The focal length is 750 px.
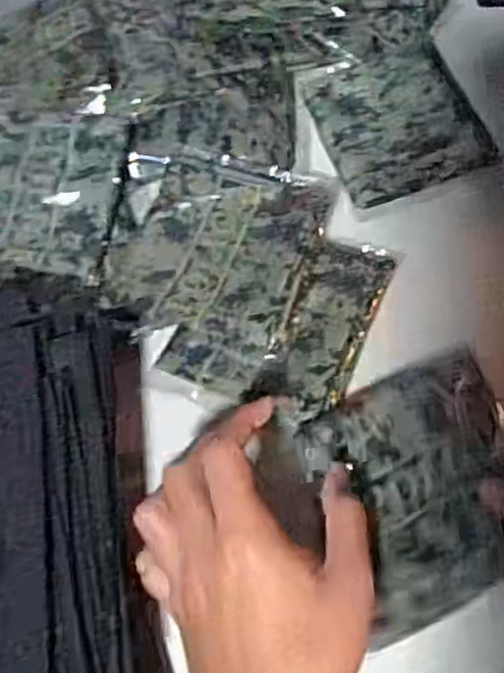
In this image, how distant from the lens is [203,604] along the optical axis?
1.318ft

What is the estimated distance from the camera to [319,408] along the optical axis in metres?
0.473

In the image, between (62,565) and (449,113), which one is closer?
(62,565)

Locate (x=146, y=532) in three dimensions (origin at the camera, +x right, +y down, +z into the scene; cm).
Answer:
(-4.9, 9.4, 43.3)

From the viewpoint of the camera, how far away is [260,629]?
0.384 meters

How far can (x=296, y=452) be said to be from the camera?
0.461m

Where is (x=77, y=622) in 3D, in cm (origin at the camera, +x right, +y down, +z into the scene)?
(-7.5, 12.6, 40.9)

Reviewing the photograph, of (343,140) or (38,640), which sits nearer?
(38,640)

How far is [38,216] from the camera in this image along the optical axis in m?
0.543

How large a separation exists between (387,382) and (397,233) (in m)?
0.123

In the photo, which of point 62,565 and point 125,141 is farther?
point 125,141

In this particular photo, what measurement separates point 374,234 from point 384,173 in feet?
0.165

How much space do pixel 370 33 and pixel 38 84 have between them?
0.847 feet

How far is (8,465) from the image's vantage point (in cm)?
44.5

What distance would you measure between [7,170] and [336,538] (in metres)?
0.336

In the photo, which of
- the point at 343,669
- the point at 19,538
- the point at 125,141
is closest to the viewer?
the point at 343,669

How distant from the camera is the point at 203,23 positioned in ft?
1.865

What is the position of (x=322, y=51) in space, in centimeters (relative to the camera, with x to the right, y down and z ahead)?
(5.5, -23.0, 57.9)

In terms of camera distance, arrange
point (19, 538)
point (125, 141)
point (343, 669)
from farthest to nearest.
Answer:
point (125, 141)
point (19, 538)
point (343, 669)

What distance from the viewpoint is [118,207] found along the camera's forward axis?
549 mm

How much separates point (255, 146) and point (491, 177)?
0.179 meters

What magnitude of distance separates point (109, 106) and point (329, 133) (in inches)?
6.41

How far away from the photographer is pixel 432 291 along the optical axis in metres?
0.512
